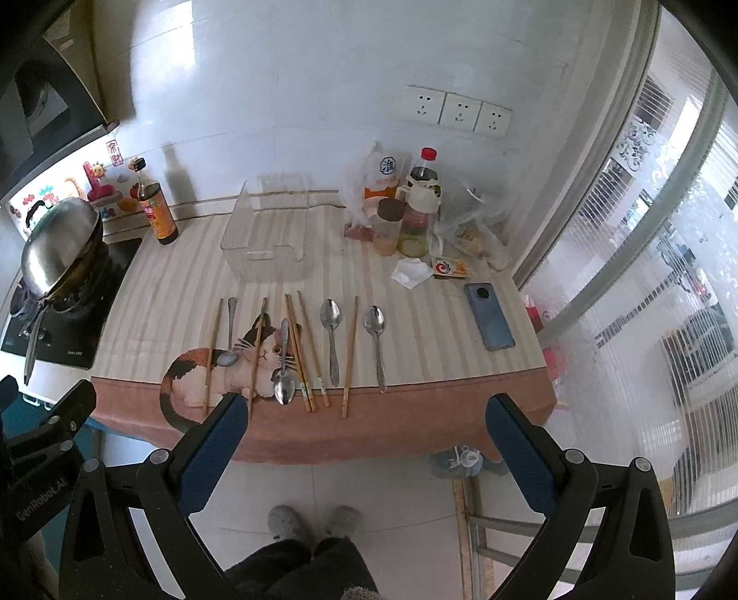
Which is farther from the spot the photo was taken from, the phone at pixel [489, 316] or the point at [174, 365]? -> The phone at pixel [489, 316]
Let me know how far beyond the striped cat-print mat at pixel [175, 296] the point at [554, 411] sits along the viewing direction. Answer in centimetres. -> Around 8.1 centimetres
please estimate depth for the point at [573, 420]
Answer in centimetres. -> Around 51.5 centimetres
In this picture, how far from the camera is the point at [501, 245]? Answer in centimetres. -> Around 57.6 centimetres
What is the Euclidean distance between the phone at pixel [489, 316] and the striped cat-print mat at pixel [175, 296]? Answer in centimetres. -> Around 65.4 centimetres
